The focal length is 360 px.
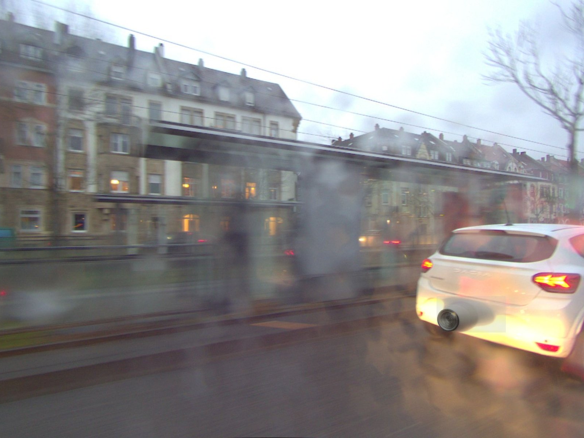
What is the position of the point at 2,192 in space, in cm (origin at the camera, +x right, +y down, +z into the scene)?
(-2395, -211, 2854)

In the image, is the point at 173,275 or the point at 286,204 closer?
the point at 173,275

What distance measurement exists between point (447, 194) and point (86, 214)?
32.5m

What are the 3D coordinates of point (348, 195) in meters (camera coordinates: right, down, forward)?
(0.96, -0.38, 6.17)

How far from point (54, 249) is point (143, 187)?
22331 mm

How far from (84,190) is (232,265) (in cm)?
3195

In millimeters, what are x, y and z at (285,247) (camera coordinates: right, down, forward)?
(-117, 485, 6349)

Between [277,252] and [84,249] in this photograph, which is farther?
[84,249]

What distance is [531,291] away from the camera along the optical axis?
10.6 ft

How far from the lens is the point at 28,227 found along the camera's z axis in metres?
29.5

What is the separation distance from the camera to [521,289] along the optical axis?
325 cm

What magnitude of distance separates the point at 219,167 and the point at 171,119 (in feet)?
2.89

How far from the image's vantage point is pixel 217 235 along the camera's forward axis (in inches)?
193

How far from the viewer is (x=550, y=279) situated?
3340mm

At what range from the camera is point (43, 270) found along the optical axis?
36.4 feet

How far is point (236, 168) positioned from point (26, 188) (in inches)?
1288

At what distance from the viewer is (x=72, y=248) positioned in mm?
14364

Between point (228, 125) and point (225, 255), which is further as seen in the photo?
point (225, 255)

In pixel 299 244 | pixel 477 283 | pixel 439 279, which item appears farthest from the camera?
pixel 299 244

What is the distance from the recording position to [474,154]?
26515mm

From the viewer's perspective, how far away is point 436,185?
7.59 metres

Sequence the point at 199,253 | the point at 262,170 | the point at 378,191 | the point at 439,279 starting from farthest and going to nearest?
the point at 378,191, the point at 262,170, the point at 199,253, the point at 439,279

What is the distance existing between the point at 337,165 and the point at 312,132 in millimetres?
708
